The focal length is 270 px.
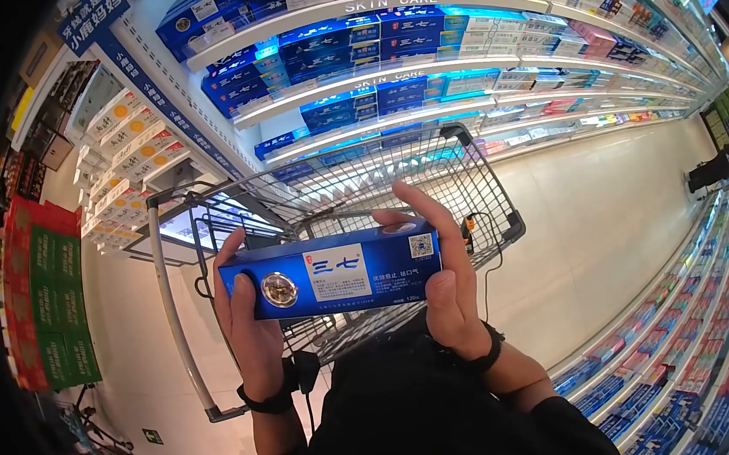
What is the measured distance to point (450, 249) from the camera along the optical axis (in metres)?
0.182

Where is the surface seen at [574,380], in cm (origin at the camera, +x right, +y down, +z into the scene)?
(106.4, 80.4, 87.6)

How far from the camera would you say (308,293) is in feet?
0.663

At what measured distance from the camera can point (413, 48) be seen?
558 millimetres

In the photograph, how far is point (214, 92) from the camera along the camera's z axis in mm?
505

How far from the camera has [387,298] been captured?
197 millimetres

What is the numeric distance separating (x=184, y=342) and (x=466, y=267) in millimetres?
523

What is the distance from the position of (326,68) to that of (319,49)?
2.53 inches

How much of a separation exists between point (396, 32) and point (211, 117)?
0.475 metres

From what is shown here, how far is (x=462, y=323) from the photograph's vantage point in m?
0.185

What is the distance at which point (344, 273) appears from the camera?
0.193 meters

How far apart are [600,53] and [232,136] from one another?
4.522 ft

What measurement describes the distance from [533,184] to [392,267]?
160.7 centimetres

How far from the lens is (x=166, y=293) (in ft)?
1.366

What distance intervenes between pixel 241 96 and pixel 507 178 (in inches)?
59.71

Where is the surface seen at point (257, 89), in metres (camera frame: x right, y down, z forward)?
(-0.272, -0.339, 0.558)

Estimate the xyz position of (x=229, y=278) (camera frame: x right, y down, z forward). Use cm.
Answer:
(-11.8, 4.3, 20.7)

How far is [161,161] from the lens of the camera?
0.511 m
